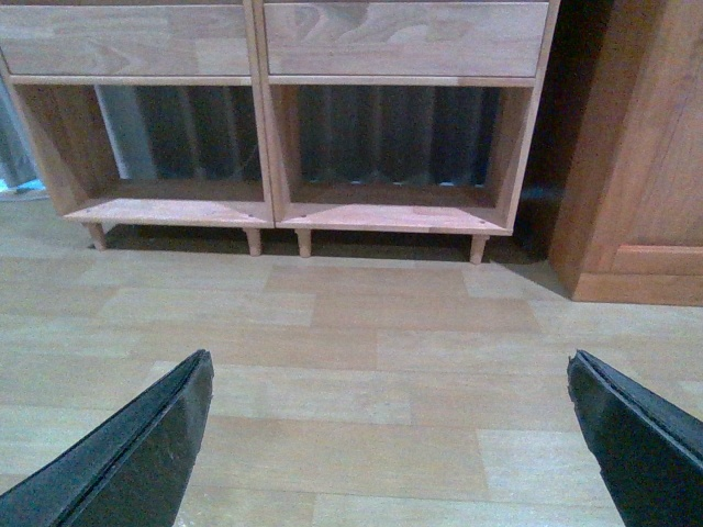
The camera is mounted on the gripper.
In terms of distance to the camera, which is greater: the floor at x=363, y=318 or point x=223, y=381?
the floor at x=363, y=318
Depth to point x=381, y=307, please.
approx. 100.3 cm
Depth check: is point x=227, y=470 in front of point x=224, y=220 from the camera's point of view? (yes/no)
yes
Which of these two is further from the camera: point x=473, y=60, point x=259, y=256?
point x=259, y=256
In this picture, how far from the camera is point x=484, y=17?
approx. 82.7 cm
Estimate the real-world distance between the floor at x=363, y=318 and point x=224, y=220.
approx. 45.8 cm
